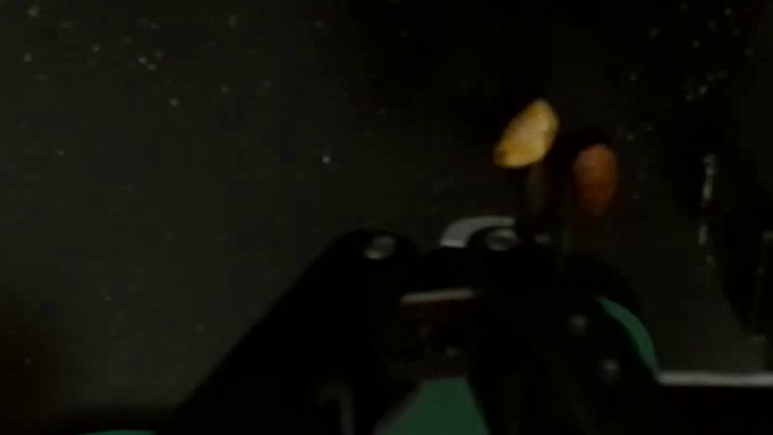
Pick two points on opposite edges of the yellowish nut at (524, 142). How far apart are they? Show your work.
Physical span ≈ 1.5 cm
Edges: (509, 169), (548, 103)
Apparent span = √((548 − 509)² + (169 − 103)²) = 77 px
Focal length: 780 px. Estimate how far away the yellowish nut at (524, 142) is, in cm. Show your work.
Distance from the camera = focal length × physical span ÷ apparent span = 780 × 1.5 ÷ 77 = 15.2 cm
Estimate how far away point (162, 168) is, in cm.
15.7
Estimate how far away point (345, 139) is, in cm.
15.6
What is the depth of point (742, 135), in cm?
16.3
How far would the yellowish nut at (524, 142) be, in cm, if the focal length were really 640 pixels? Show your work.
Distance from the camera = focal length × physical span ÷ apparent span = 640 × 1.5 ÷ 77 = 12.5 cm
